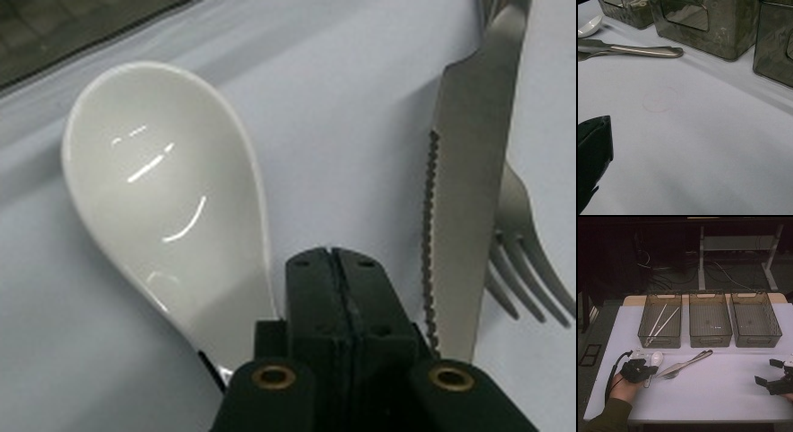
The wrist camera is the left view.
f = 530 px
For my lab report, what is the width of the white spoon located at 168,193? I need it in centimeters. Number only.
4.4
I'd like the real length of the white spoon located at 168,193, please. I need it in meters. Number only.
0.063
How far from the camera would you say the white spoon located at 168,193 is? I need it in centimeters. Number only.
13.0
